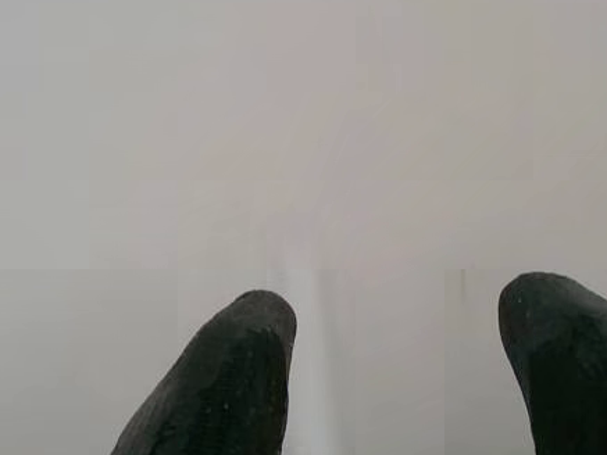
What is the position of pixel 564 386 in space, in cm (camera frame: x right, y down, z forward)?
(3.4, 2.1, 6.9)

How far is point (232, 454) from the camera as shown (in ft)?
0.215

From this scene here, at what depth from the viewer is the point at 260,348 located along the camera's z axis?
0.080 m

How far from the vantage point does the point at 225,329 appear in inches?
3.24

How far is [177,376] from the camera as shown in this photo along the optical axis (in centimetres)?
7.5

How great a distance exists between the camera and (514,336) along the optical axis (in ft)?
0.291

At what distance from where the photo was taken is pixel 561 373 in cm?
7.0

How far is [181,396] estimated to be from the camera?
0.070m

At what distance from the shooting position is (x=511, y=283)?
100 millimetres

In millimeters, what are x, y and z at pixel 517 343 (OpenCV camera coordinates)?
(34, 18, 87)

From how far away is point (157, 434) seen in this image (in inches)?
2.57

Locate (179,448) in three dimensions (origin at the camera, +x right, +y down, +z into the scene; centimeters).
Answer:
(-1.3, 2.4, 6.3)
